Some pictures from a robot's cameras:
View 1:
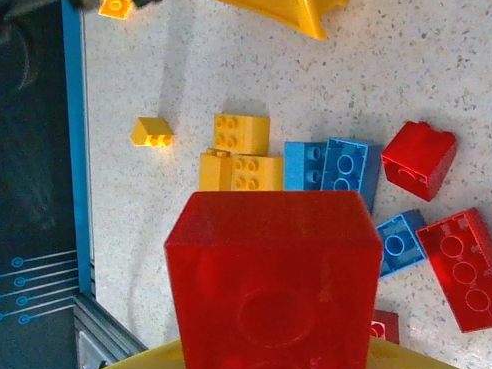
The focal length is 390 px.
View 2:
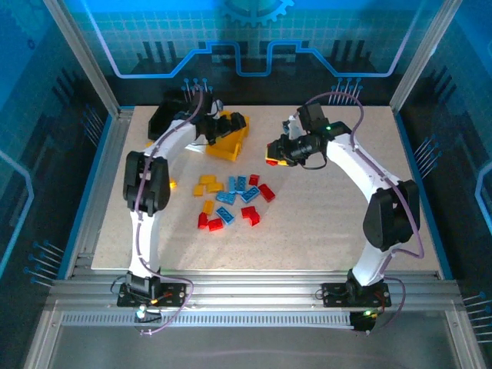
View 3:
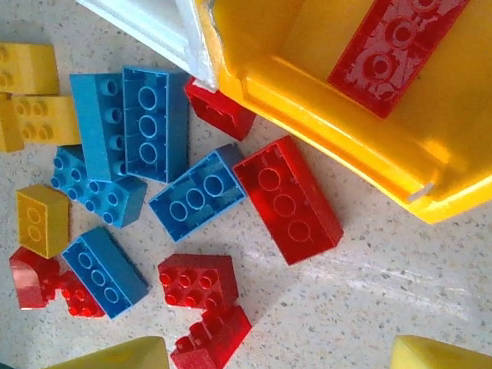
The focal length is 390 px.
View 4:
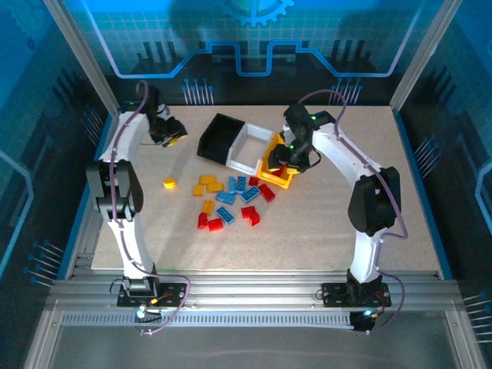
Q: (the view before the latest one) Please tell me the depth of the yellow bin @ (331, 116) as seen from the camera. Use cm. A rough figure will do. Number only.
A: 17
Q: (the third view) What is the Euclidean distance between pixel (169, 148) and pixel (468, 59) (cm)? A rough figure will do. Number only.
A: 16
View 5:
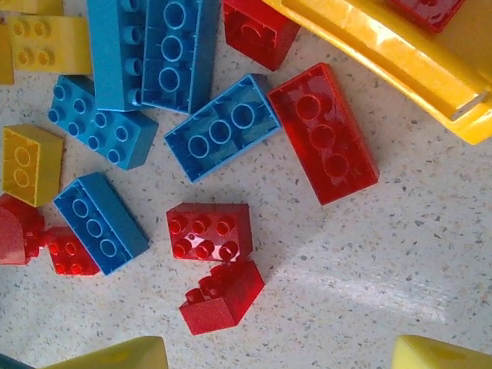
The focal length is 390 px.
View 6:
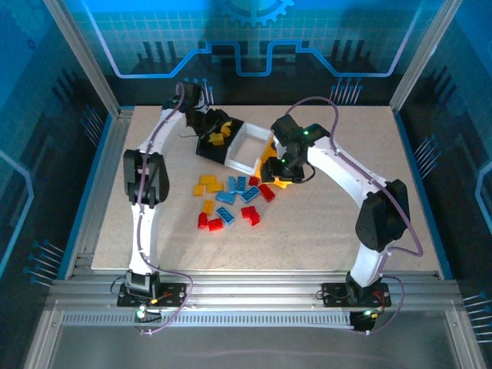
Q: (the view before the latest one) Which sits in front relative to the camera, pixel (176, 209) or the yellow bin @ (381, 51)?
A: yellow bin @ (381, 51)
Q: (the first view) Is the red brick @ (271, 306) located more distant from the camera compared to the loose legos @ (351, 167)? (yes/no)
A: no
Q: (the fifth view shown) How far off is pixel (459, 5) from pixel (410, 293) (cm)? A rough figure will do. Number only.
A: 15
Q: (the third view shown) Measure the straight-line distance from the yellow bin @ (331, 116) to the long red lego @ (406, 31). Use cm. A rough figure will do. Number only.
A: 4
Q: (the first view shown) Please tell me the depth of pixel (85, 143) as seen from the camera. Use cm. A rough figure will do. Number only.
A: 65
